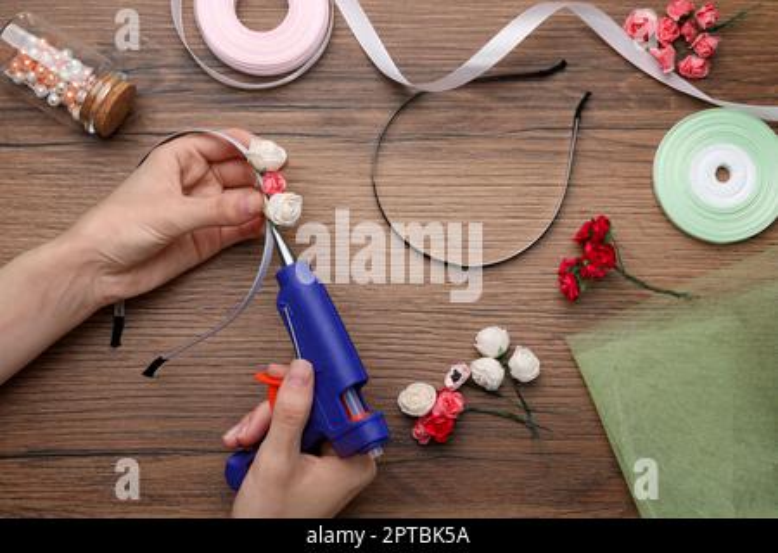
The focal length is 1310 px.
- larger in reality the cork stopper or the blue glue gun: the blue glue gun
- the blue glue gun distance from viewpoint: 0.756 m
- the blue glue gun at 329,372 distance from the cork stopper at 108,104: 0.218 m
